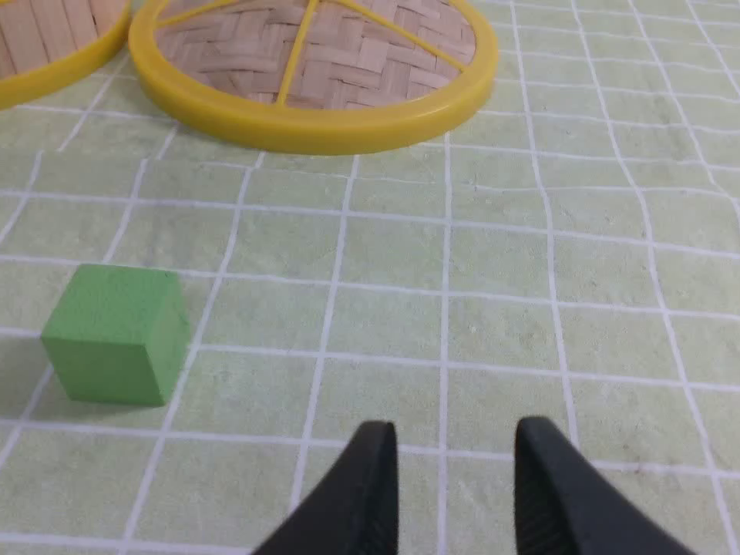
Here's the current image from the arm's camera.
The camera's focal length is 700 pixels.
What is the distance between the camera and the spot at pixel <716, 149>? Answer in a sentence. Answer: From the viewpoint of this photo, the spot at pixel <716, 149> is 39.8 centimeters away.
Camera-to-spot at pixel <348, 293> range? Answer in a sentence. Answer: The spot at pixel <348, 293> appears at a camera distance of 30.2 centimeters.
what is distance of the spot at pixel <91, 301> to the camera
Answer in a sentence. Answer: The spot at pixel <91, 301> appears at a camera distance of 24.6 centimeters.
